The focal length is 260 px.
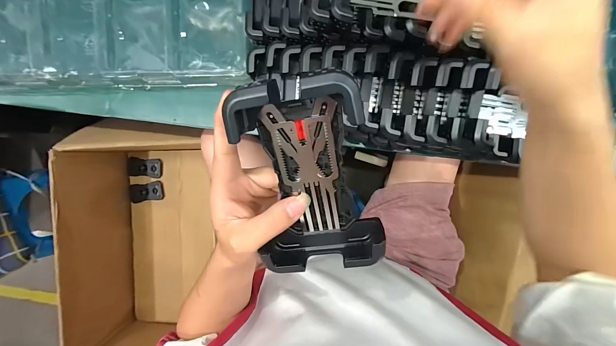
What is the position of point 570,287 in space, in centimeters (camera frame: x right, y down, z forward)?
(24.7, 10.8, 24.8)

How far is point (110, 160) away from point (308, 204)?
794mm

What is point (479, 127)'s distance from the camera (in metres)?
0.289

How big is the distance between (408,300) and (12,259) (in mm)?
1141

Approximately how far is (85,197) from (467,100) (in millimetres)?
889

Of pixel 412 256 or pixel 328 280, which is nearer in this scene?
pixel 328 280

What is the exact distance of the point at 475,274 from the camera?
0.611 metres

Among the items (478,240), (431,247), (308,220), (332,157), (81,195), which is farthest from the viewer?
(81,195)

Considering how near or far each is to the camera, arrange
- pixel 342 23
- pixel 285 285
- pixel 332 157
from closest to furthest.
pixel 332 157, pixel 342 23, pixel 285 285

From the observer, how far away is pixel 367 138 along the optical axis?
34.7 centimetres

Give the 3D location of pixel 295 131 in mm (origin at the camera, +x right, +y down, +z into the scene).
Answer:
(-9, -30, 188)

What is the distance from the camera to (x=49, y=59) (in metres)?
0.395

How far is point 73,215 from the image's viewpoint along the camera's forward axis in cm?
68.0

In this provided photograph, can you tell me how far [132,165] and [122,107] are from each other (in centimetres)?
50.9

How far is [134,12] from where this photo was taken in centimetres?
40.0

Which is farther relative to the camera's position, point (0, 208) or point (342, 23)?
point (0, 208)

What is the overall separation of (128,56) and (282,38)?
0.261 meters

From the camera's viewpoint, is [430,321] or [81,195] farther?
[81,195]

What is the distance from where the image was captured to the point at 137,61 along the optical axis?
41.7 cm

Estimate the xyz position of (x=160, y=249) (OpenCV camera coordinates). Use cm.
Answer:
(-49.1, 25.6, 88.4)

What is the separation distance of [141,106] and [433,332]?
51.6 centimetres

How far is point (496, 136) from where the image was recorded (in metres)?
0.329

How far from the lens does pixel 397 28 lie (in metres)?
0.290
